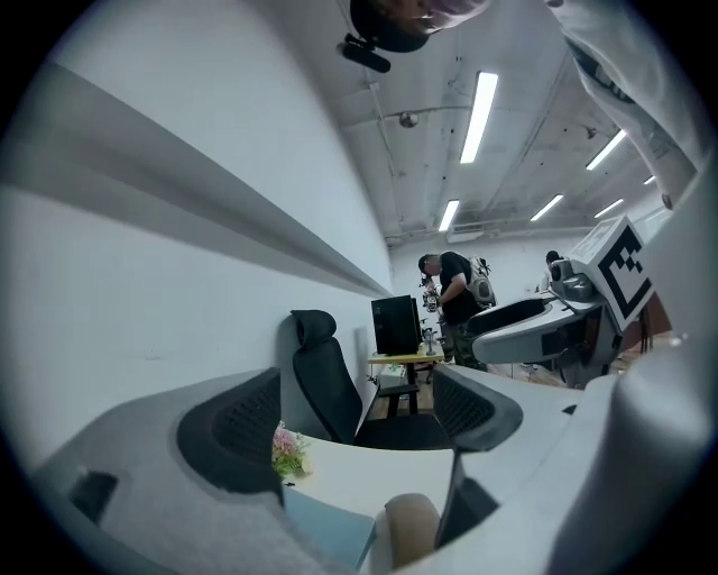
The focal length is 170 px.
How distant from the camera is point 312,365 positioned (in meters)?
0.64

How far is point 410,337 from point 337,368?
0.76 m

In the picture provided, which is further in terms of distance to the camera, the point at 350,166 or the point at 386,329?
the point at 350,166

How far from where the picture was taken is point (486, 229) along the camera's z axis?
4079mm

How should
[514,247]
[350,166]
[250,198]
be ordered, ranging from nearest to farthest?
1. [250,198]
2. [350,166]
3. [514,247]

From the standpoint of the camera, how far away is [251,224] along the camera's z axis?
0.57 m

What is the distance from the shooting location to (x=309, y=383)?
0.54 meters

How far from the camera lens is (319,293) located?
1060 mm

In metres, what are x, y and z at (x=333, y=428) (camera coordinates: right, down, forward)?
(-0.097, 0.533, 0.515)

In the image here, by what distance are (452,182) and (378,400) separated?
4056mm

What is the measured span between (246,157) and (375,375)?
2.35 meters

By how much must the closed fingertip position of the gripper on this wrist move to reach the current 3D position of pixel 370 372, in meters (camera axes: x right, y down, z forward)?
(0.126, 1.034, 1.862)

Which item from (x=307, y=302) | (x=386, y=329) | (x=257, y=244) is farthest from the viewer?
(x=386, y=329)

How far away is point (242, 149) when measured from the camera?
34.9 cm

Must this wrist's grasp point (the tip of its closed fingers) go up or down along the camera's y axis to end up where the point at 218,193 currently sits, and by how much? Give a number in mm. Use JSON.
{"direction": "up", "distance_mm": 322}

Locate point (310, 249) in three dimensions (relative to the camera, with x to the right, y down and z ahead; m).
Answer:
(-0.286, -0.204, 0.940)

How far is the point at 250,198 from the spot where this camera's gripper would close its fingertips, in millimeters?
569

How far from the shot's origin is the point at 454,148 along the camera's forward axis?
2079 mm

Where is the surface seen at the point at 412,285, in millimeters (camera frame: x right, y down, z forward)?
(1528, 16, 4818)

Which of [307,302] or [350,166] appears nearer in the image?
[307,302]

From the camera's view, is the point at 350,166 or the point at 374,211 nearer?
the point at 350,166

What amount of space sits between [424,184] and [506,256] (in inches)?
137.18

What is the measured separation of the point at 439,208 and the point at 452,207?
0.93 metres

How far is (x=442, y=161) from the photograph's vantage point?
2337 mm

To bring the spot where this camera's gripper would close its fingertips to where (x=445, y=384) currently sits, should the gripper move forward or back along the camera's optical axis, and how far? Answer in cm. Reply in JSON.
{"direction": "back", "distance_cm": 4.3}

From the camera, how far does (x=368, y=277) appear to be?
1.93 meters

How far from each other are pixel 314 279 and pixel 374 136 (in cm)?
206.5
